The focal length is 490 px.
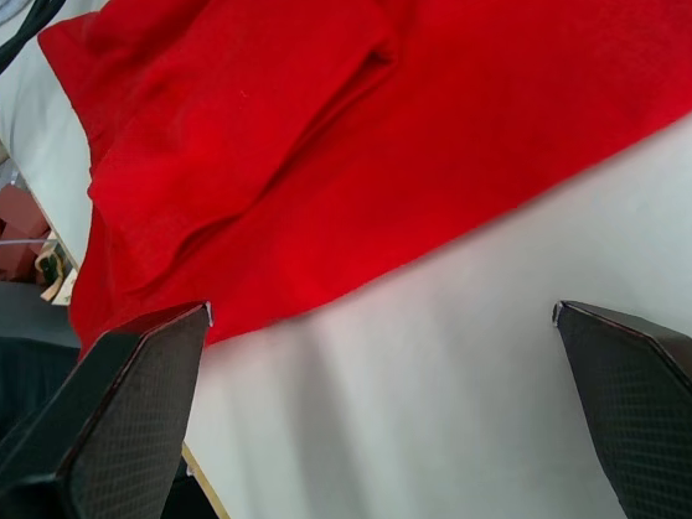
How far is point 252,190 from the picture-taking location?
5.84 inches

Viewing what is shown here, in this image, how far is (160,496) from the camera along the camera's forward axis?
75 mm

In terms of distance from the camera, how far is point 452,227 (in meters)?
0.117

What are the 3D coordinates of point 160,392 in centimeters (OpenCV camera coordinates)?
(-2.9, 2.1, 7.6)

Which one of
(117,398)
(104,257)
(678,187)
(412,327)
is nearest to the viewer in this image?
(117,398)

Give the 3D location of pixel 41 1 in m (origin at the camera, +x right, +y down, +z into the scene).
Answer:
(-0.163, -0.138, 0.261)

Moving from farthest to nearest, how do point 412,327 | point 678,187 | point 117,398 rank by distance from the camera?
1. point 412,327
2. point 678,187
3. point 117,398

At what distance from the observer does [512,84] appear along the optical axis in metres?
0.106

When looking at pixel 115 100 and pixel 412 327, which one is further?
pixel 115 100

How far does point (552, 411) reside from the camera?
0.097 meters

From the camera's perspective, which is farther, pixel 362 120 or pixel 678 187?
pixel 362 120

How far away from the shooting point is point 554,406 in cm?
9.7

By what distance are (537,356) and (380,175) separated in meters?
0.059

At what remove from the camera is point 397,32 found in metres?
0.125

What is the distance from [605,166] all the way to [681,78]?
0.020m

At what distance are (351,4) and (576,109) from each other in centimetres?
6.9

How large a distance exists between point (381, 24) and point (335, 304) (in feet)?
0.251

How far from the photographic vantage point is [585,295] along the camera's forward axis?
9.8 centimetres

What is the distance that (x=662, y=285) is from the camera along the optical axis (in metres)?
0.090

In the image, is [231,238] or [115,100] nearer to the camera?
[231,238]

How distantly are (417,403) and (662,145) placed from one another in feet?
0.254

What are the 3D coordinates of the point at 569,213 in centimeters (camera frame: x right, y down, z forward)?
(4.8, -1.0, 10.1)

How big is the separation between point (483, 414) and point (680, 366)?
0.049 m
